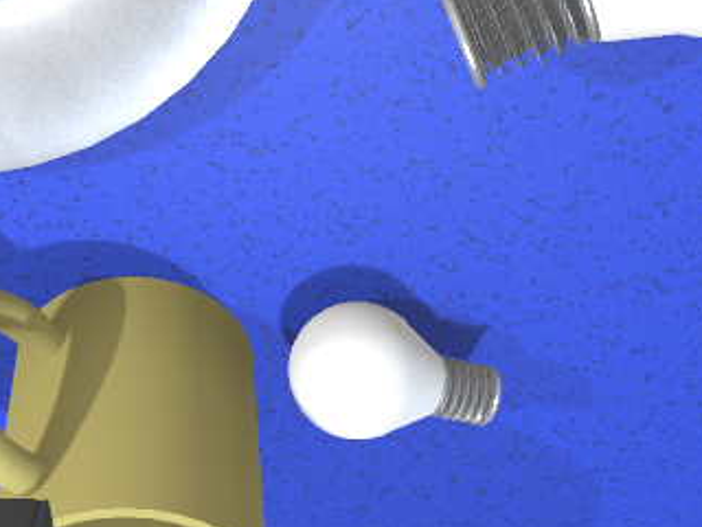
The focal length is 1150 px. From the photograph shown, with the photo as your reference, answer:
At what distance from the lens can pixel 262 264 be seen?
1.004 ft

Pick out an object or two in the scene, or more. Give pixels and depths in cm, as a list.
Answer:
- bulb (382,374): 29.2 cm
- mug (119,444): 25.9 cm

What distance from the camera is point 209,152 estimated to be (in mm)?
281

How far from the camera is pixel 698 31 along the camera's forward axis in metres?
0.233

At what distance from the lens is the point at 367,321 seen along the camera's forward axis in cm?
29.7

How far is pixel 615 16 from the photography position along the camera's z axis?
230 millimetres

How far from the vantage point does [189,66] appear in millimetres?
250

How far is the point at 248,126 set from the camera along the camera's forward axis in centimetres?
27.8

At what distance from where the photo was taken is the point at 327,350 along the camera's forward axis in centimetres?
29.4
